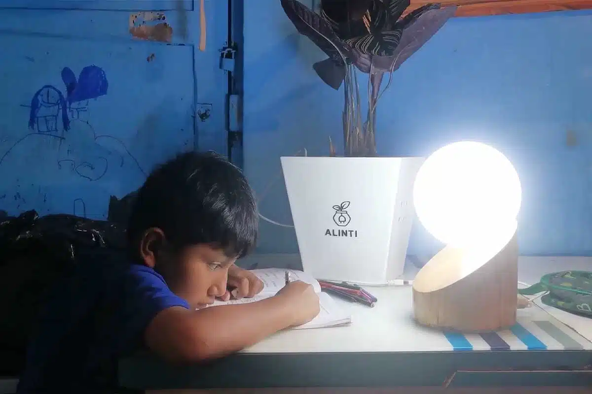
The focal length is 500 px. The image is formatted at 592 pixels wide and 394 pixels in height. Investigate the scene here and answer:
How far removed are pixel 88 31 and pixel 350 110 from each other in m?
0.67

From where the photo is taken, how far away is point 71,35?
118 cm

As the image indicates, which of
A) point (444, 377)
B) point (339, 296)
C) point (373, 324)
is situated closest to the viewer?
point (444, 377)

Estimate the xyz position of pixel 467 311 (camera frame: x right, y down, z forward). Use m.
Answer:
(0.22, 0.15, 0.63)

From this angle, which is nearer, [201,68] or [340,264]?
[340,264]

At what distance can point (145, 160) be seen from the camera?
3.94 feet

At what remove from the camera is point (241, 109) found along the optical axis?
1203 millimetres

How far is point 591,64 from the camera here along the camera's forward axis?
1135 mm

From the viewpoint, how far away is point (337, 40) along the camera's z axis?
2.93ft

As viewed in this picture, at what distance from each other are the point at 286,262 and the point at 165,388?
0.56 meters

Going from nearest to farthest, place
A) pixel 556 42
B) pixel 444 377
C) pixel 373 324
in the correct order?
pixel 444 377
pixel 373 324
pixel 556 42

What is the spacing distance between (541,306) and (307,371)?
0.42 m

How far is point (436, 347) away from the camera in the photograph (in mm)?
575

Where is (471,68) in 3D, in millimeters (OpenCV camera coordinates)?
(406, -299, 1152)

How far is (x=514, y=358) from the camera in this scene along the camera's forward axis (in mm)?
560

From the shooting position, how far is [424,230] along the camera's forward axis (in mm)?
1187

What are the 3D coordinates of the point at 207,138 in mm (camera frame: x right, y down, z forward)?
(-212, -141, 1200)

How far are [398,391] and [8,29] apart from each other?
46.6 inches

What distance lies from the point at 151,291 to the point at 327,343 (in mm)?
225

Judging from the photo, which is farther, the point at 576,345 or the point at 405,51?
the point at 405,51

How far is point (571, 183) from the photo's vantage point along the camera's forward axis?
116cm

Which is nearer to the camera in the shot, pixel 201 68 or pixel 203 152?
pixel 203 152

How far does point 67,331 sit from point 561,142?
1086mm
